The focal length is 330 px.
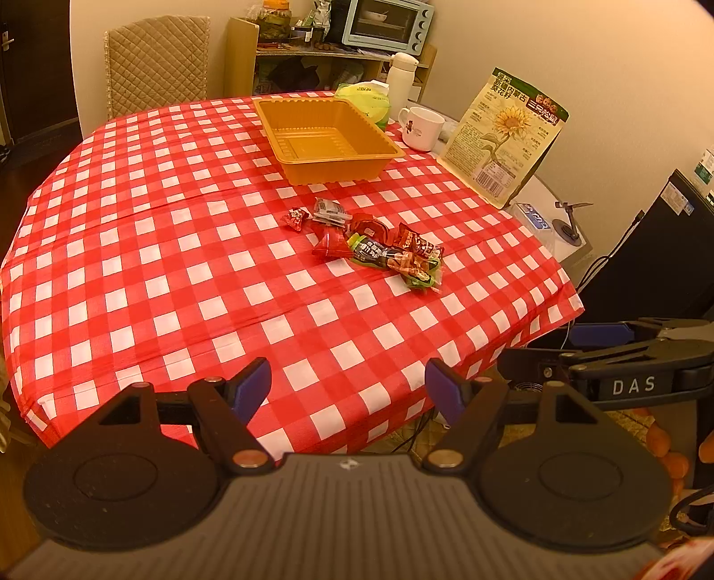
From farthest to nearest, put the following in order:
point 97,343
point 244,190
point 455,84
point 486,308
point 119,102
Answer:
point 455,84
point 119,102
point 244,190
point 486,308
point 97,343

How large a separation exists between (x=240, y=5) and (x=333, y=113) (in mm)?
1044

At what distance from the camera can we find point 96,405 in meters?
0.239

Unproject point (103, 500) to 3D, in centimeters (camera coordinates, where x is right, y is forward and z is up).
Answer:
(-4.4, 3.8, -4.0)

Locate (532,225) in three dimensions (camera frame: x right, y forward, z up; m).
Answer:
(0.356, 0.567, 0.109)

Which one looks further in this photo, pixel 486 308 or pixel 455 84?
pixel 455 84

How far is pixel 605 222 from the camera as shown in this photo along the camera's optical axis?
38.02 inches

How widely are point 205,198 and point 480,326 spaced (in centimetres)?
43.0

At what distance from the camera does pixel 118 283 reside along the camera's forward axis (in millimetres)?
335

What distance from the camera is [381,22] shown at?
1.185 metres

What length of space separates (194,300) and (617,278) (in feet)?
3.290

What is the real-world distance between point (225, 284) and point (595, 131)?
4.161 feet

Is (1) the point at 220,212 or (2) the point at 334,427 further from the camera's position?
(1) the point at 220,212

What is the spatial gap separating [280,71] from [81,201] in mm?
1303

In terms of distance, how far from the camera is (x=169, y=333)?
31.2cm

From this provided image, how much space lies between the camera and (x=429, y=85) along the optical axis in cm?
144.9

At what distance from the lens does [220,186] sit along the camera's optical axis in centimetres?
48.2

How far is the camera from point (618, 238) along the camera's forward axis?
92.9 centimetres

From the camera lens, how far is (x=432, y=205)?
0.566 metres

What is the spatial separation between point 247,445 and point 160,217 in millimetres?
441

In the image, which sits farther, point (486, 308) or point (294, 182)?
point (294, 182)

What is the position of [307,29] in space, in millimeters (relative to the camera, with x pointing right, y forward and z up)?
(-168, 1067, 1033)

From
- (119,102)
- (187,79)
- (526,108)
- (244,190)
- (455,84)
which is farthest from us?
(455,84)
